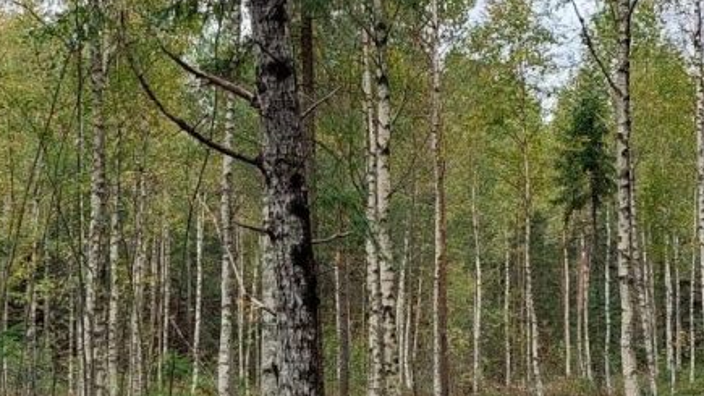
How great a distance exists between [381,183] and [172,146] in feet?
39.2

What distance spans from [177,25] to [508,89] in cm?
1297

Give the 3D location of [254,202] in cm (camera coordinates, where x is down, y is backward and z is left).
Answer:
(12, -2538, 284)

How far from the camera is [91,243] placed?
13.3 m

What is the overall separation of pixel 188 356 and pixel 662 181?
18.2m

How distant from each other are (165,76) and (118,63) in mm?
3183

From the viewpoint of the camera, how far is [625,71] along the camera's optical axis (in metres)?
13.4

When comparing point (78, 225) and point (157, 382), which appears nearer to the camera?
point (78, 225)

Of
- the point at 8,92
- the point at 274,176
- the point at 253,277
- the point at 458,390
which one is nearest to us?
the point at 274,176

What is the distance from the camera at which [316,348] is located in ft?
13.7

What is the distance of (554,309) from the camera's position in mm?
53166

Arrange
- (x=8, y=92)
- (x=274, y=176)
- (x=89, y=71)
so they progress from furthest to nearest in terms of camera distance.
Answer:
(x=8, y=92)
(x=89, y=71)
(x=274, y=176)

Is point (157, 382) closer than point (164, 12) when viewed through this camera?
No

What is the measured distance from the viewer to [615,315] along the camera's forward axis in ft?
148

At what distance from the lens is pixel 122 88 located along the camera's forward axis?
14.7 metres

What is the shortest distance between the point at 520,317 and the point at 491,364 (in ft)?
9.71

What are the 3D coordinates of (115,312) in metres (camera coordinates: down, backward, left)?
(1.69, -12.96, 3.52)

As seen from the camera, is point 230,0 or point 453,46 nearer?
point 230,0

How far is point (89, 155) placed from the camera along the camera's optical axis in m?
19.4

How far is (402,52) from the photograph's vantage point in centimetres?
1896

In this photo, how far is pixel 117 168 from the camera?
48.5ft

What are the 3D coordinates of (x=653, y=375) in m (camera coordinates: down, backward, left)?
(4.12, -21.43, -6.95)

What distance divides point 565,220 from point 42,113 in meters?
15.9
